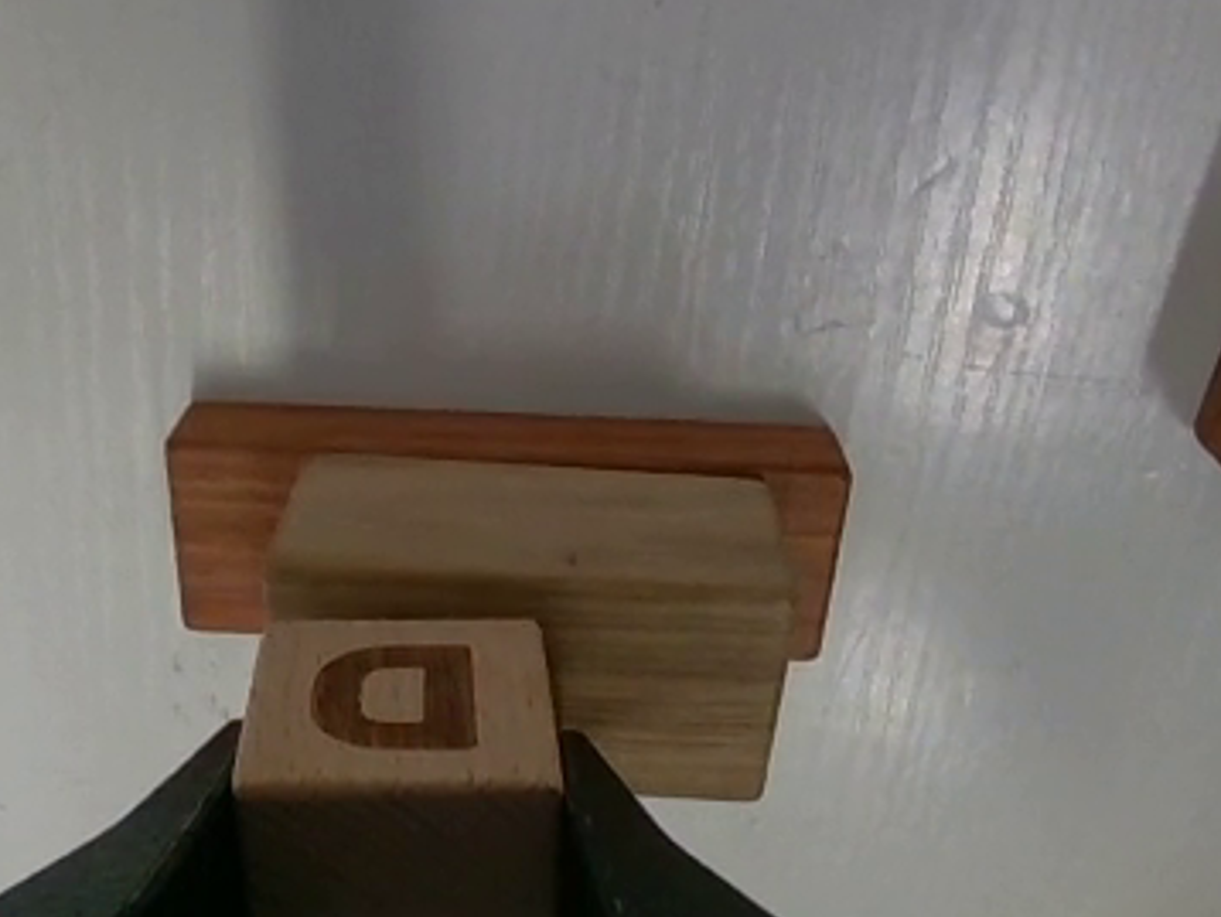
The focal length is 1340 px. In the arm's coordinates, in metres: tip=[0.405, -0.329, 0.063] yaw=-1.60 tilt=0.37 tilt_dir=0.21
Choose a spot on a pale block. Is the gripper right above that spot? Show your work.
Pale block: at (393, 778)
Where the gripper would land: (409, 750)
Gap right in the picture ≈ 0.002 m
Gap up in the picture ≈ 0.014 m (measured in the arm's xy plane; from this camera angle, the point appears below the landing spot)
Picture right, in the arm's axes = (cos(yaw), sin(yaw)) = (cos(-1.60), sin(-1.60)) = (-0.029, -1.000)
Picture up, in the arm's axes = (-sin(yaw), cos(yaw)) = (1.000, -0.029)
Move = gap right · picture right + gap up · picture up = 0.002 · (-0.029, -1.000) + 0.014 · (1.000, -0.029) = (0.014, -0.002) m
Target = tip + move = (0.405, -0.329) + (0.014, -0.002) = (0.419, -0.331) m
Distance to move = √(0.014² + (-0.002)²) = 0.014 m
Lined up (within 0.02 m)? 0.014 < 0.02, so yes
